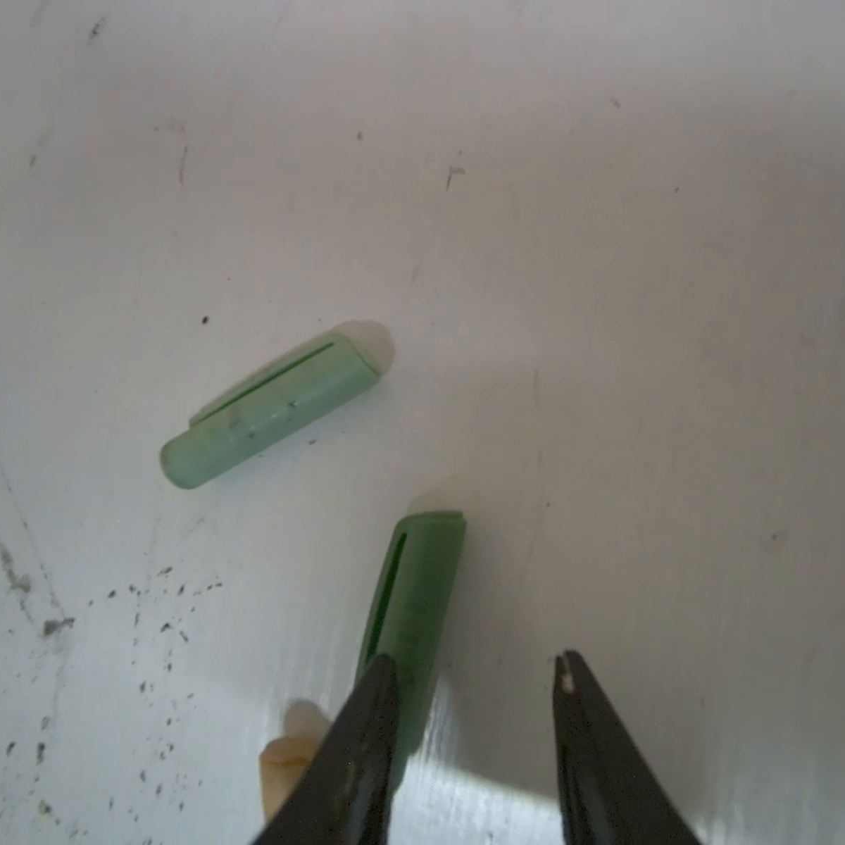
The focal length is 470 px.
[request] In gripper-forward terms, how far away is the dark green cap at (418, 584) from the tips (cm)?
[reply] 1.1
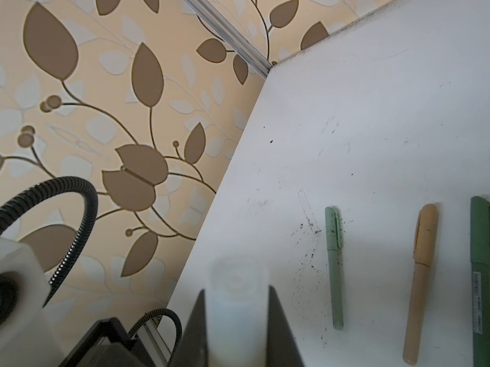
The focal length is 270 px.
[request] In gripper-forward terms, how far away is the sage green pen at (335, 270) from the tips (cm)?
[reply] 16.8
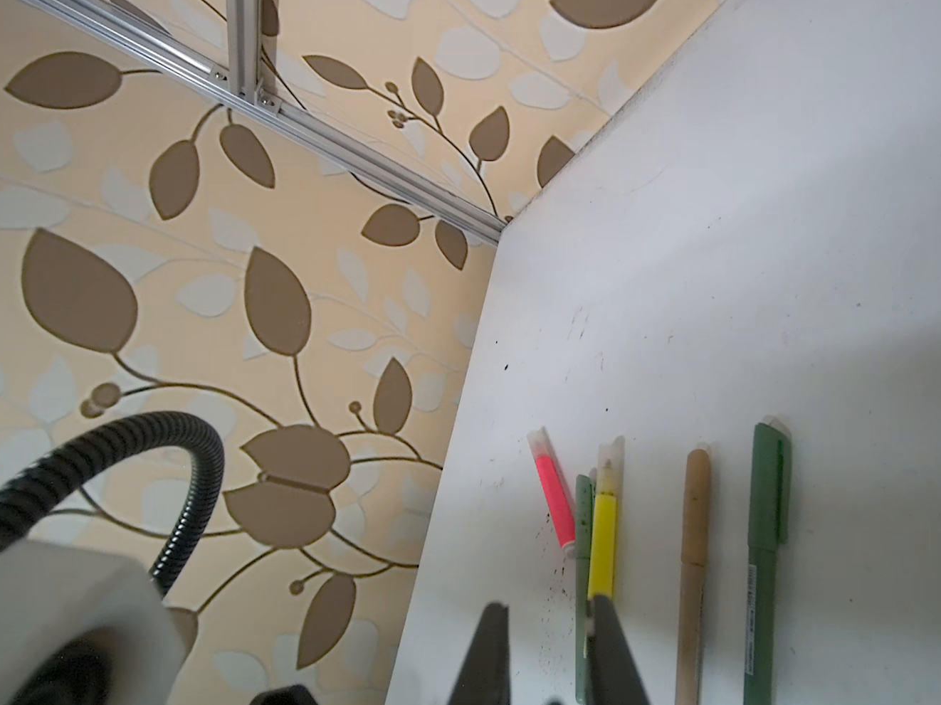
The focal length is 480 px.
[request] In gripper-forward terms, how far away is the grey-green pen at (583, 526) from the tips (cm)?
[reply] 20.2
